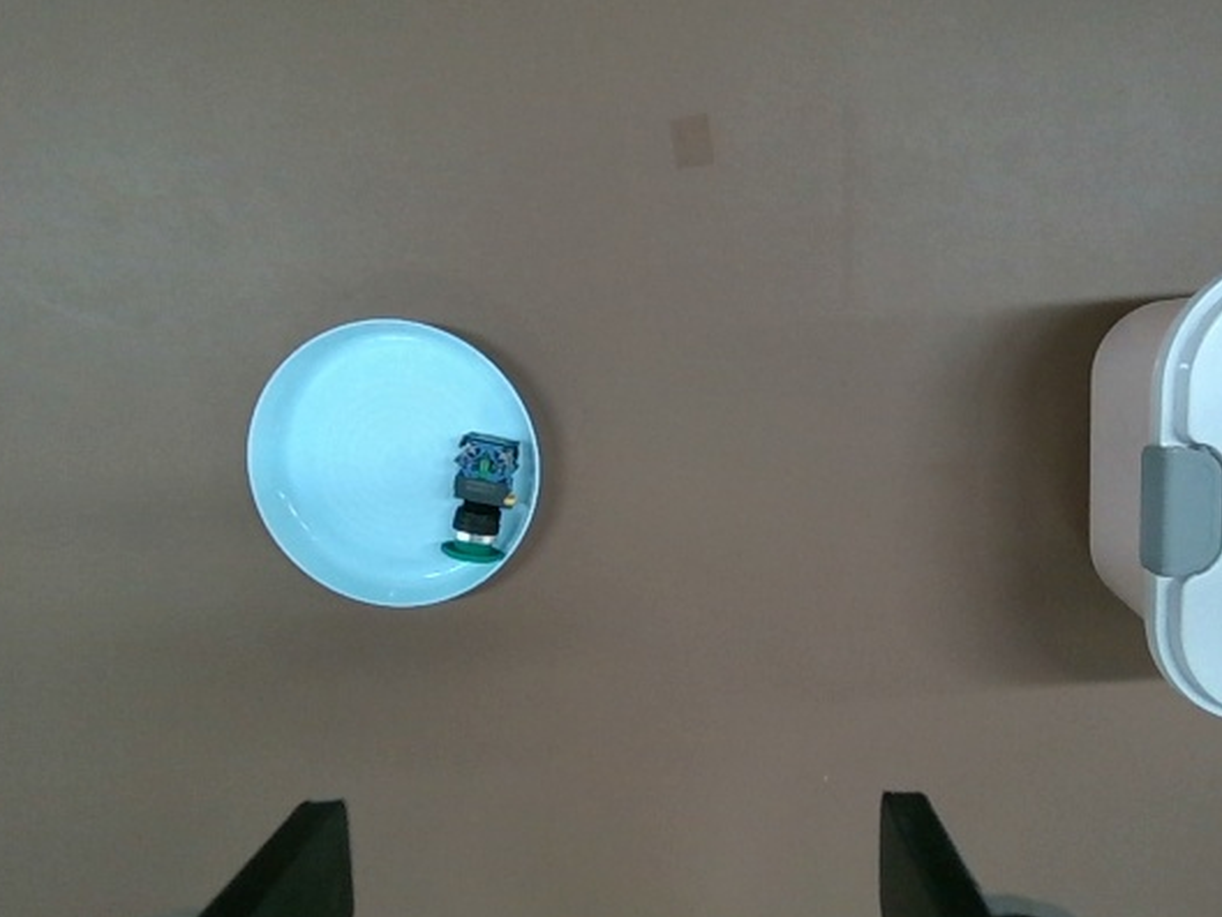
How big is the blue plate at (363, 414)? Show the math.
Real span ≈ 18.6 cm
Edge pixels: (262, 397), (525, 528)
Span in the image = √((525 - 262)² + (528 - 397)²) = 294 px
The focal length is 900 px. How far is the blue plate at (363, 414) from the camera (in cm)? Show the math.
Depth = focal length · real span / span in the image = 900 · 18.6 / 294 = 56.9 cm
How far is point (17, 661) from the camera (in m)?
0.61
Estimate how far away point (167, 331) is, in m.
0.57
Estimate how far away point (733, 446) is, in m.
0.59
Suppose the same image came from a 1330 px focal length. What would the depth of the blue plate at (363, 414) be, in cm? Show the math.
Depth = focal length · real span / span in the image = 1330 · 18.6 / 294 = 84.1 cm
